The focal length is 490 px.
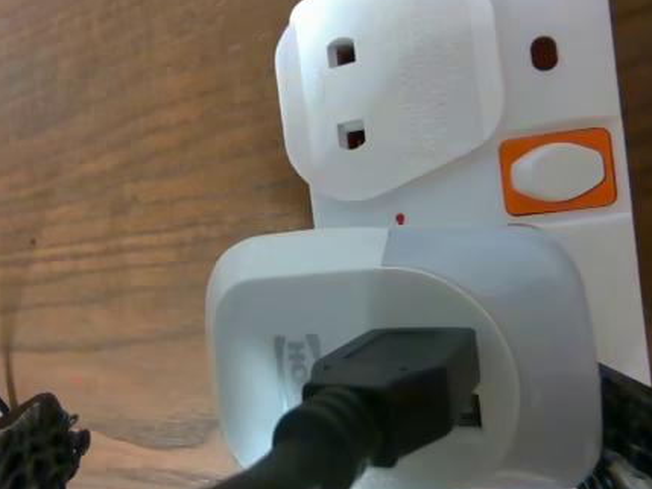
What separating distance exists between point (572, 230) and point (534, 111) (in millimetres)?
24

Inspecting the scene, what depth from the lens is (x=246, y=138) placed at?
0.488ft

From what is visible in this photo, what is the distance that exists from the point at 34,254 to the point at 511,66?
17.9cm

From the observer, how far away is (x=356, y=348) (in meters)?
0.07

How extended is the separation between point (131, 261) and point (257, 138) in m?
0.06

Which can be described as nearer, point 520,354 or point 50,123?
point 520,354

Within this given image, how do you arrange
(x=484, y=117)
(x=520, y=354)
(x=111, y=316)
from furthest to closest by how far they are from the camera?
(x=111, y=316)
(x=484, y=117)
(x=520, y=354)

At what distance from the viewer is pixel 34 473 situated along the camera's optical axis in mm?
77

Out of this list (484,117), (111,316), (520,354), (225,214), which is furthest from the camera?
(111,316)

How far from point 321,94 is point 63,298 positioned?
0.441 ft

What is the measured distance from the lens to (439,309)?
7.4 centimetres

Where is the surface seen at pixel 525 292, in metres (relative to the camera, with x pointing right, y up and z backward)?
(0.029, -0.007, -0.074)

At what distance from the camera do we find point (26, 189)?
0.18m

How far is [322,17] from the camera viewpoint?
0.353 ft

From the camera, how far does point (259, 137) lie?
0.15m

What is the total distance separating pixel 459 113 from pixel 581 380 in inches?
2.12

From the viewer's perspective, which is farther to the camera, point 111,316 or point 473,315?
point 111,316

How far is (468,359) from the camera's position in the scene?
6.6 cm

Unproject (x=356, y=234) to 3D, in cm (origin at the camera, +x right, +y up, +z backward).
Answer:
(0.5, 0.2, -8.4)

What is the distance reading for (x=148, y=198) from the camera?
0.536 feet

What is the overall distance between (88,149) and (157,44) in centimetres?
4.5

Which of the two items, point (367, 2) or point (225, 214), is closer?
point (367, 2)

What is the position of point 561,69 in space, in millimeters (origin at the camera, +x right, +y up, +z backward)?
(45, 34, -97)
